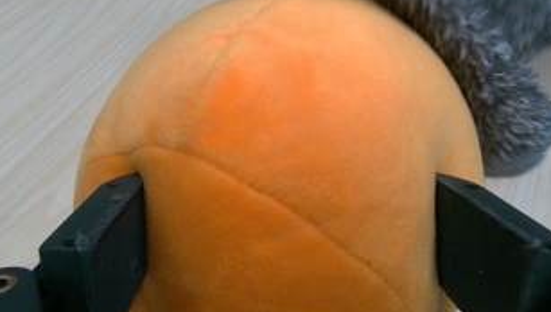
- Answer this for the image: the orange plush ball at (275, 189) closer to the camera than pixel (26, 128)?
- Yes
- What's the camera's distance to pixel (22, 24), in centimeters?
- Around 29.0 centimeters
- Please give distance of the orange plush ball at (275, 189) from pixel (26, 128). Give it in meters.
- Around 0.207 meters
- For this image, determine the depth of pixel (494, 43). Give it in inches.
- Around 4.6 inches
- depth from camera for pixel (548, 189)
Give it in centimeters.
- Around 18.7 centimeters
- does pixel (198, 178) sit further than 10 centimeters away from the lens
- No
